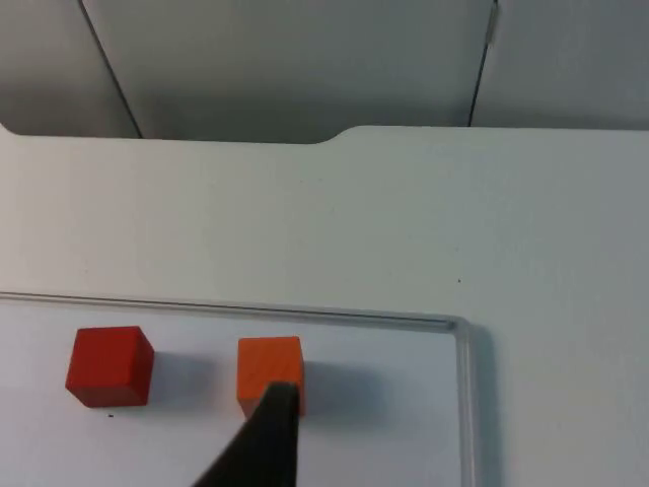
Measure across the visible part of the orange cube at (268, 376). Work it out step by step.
Physical span ≈ 5.1 cm
Edge pixels: (238, 378), (303, 375)
Span in pixels = sqrt((303 - 238)^2 + (378 - 375)^2) = 65 px
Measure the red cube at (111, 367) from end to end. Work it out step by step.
Physical span ≈ 6.5 cm
Edge pixels: (69, 367), (151, 367)
Span in pixels = 151 - 69 = 82 px
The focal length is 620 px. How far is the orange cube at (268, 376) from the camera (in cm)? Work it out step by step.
Distance = focal length * physical span / span in pixels = 620 * 5.1 / 65 = 48.6 cm
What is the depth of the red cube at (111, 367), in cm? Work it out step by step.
Distance = focal length * physical span / span in pixels = 620 * 6.5 / 82 = 49.1 cm
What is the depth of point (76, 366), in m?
0.487
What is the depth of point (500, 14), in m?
0.584
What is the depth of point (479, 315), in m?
0.560
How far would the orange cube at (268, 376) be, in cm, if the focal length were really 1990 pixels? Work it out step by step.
Distance = focal length * physical span / span in pixels = 1990 * 5.1 / 65 = 156.1 cm
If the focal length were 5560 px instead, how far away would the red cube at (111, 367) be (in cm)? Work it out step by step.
Distance = focal length * physical span / span in pixels = 5560 * 6.5 / 82 = 440.7 cm
